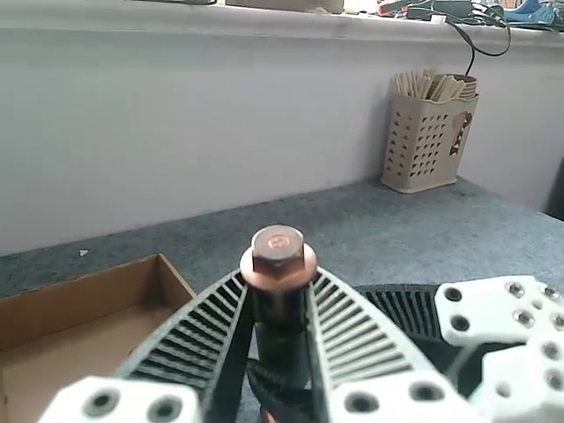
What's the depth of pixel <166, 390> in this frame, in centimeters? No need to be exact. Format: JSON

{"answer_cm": 7}

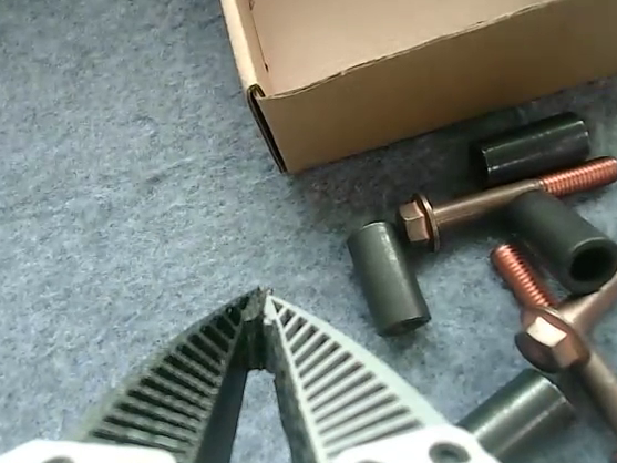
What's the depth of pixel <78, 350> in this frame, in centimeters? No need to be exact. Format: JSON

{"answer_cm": 19}

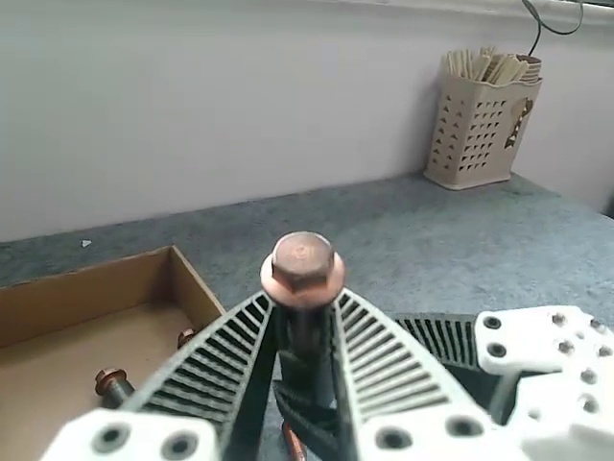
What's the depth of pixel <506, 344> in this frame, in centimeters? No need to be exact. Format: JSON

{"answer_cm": 13}

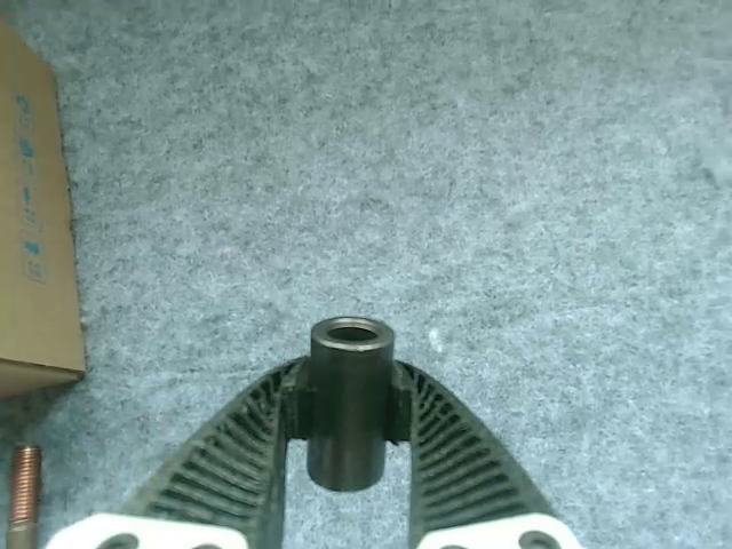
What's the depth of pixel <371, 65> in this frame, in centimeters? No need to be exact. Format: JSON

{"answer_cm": 24}

